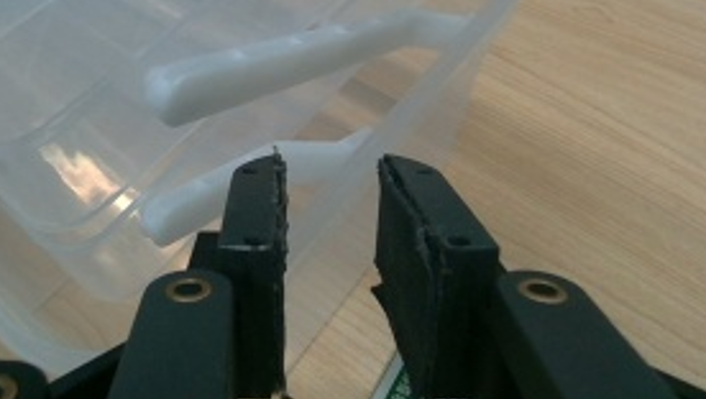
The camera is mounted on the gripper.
Q1. How far back from the lens is point (321, 390)?
A1. 0.201 m

Q2. Please tell me the depth of point (528, 88) as seen from the camera.
A2. 0.284 m

Q3. Depth reading at point (346, 374)?
A3. 0.204 m

Q4. Find the depth of point (564, 21).
A4. 0.312 m

Q5. Which one is more in the foreground, point (671, 167) or point (57, 397)?
A5. Point (57, 397)

